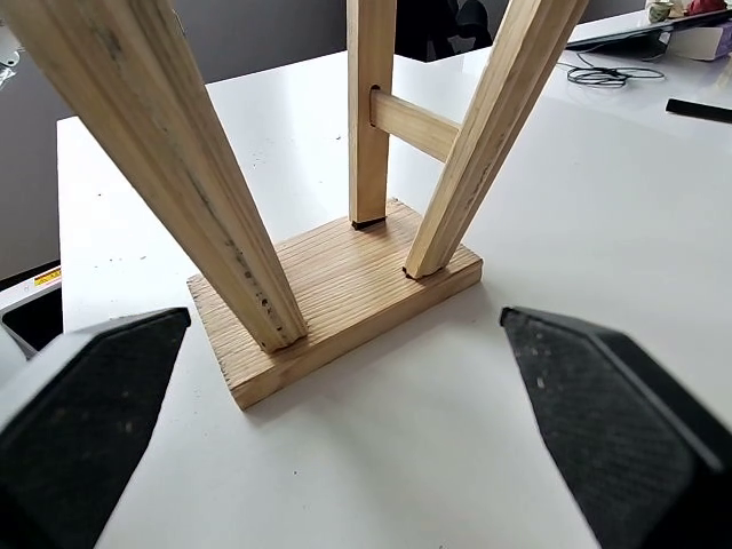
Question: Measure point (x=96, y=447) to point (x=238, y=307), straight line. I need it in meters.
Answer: Measured point to point, point (x=96, y=447) and point (x=238, y=307) are 0.13 m apart.

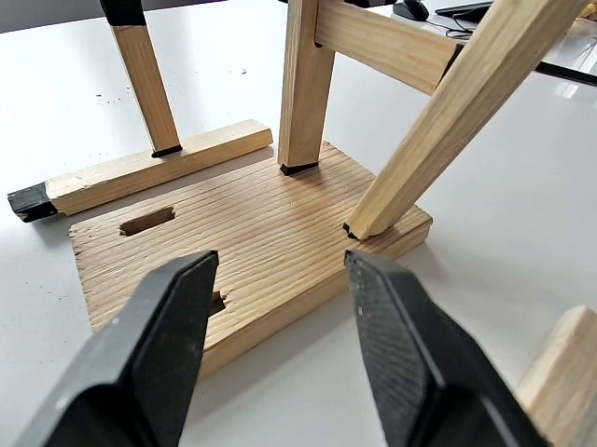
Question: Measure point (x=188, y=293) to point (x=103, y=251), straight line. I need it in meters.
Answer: Measured point to point, point (x=188, y=293) and point (x=103, y=251) are 0.14 m apart.

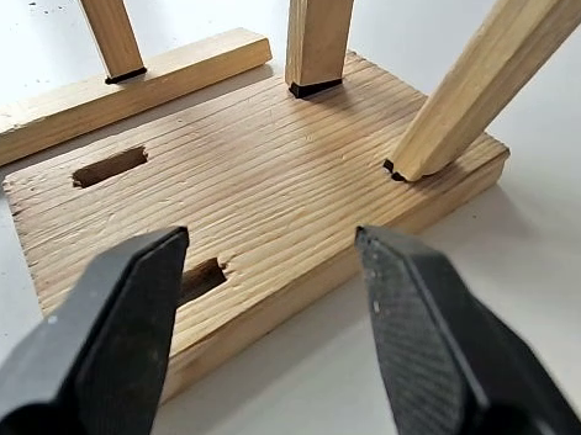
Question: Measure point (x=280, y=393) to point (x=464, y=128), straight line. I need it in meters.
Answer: Measured point to point, point (x=280, y=393) and point (x=464, y=128) are 0.13 m apart.

